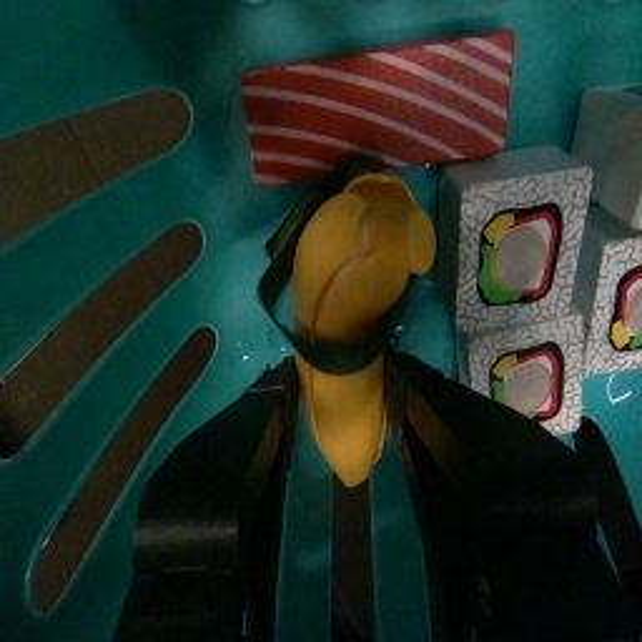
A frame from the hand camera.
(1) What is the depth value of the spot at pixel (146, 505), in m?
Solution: 0.071 m
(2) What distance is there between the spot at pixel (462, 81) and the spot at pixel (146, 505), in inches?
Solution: 4.4 in
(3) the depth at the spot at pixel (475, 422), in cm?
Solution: 8.9 cm
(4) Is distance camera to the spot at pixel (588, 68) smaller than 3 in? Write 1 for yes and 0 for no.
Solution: 0
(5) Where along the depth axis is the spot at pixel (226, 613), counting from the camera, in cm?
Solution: 6.5 cm
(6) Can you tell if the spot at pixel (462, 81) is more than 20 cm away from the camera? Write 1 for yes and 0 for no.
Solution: 0
